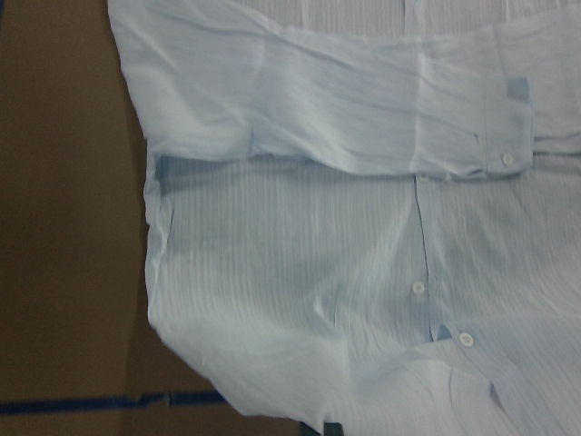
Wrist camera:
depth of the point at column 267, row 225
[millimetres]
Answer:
I'd say 352 millimetres.
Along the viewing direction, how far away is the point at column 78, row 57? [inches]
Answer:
The depth is 14 inches.
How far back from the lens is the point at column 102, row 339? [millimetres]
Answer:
Depth: 340 millimetres.
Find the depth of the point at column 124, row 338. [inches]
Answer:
14 inches from the camera.
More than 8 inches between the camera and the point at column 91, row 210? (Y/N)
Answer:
Y
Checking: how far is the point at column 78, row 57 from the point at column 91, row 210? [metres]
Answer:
My estimate is 0.13 metres.
